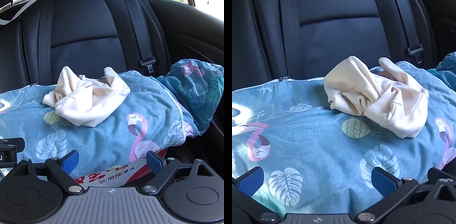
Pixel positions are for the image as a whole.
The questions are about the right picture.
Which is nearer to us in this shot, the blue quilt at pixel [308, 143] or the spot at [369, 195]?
The spot at [369, 195]
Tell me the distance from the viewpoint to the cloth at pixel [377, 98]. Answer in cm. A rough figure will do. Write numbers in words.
Twenty-six centimetres
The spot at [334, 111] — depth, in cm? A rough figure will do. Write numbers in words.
Twenty-seven centimetres
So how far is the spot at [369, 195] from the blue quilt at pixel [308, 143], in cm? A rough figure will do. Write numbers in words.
Ten centimetres
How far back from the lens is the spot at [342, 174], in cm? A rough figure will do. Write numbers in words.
Nineteen centimetres
